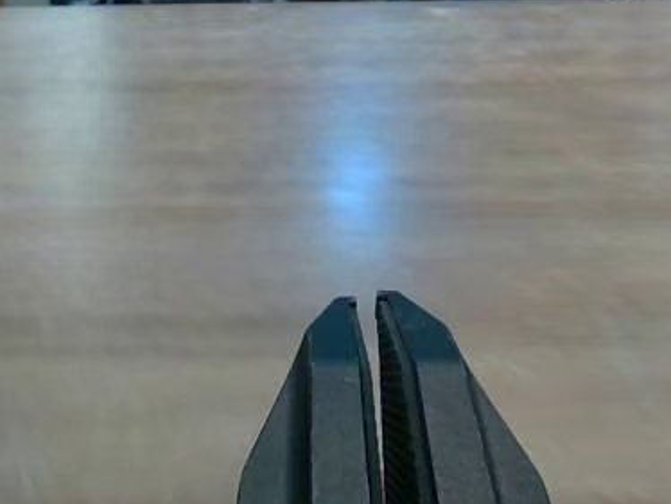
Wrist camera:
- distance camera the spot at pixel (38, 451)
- 0.199m
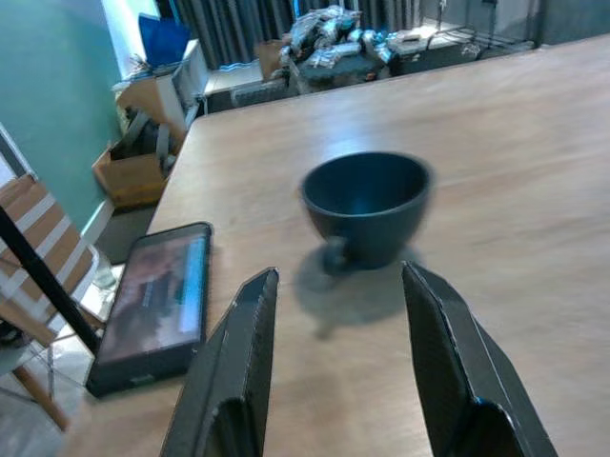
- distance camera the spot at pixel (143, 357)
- 0.244m
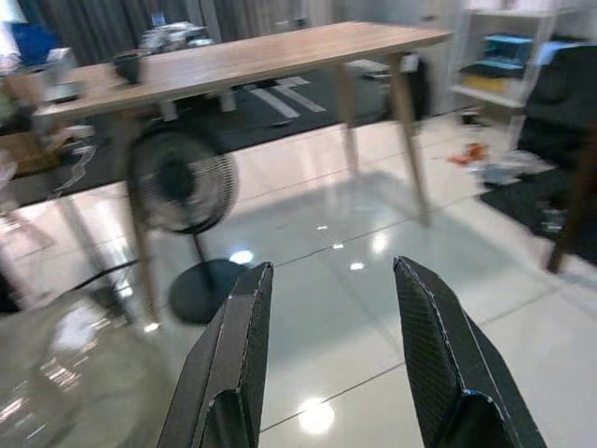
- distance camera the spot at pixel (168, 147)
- 0.999m
